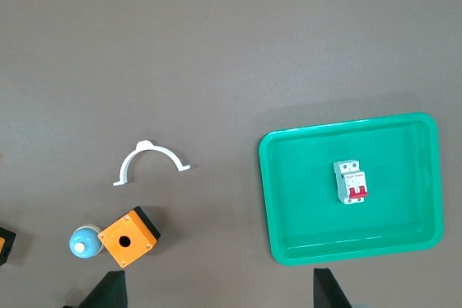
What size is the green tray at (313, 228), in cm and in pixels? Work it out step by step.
True size ≈ 33.2 cm
Edge pixels: (265, 200), (440, 178)
Apparent size = √((440 - 265)² + (200 - 178)²) = 176 px
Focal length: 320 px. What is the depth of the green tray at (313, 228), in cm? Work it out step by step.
Depth = focal length × true size / apparent size = 320 × 33.2 / 176 = 60.4 cm
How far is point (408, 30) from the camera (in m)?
0.587
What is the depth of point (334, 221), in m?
0.632
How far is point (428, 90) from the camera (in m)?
0.600
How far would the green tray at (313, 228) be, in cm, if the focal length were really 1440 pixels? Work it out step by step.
Depth = focal length × true size / apparent size = 1440 × 33.2 / 176 = 271.6 cm
